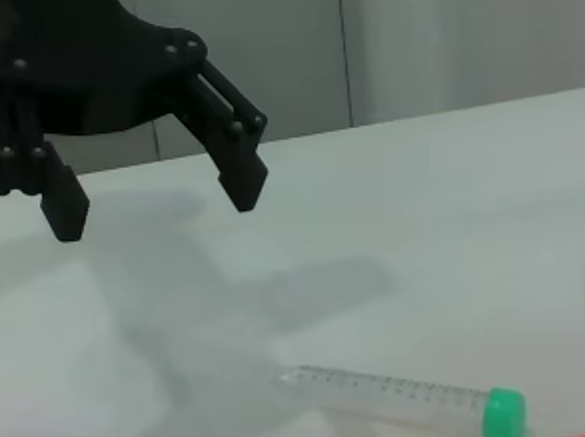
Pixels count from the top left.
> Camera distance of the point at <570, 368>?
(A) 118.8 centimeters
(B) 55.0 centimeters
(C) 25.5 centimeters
(B)
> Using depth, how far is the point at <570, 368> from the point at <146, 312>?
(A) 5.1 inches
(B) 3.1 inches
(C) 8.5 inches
(C)
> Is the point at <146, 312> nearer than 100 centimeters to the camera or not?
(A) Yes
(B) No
(A)
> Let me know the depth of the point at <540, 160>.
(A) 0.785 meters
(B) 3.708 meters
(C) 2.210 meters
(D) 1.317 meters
(A)
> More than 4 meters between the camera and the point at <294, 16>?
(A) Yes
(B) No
(B)
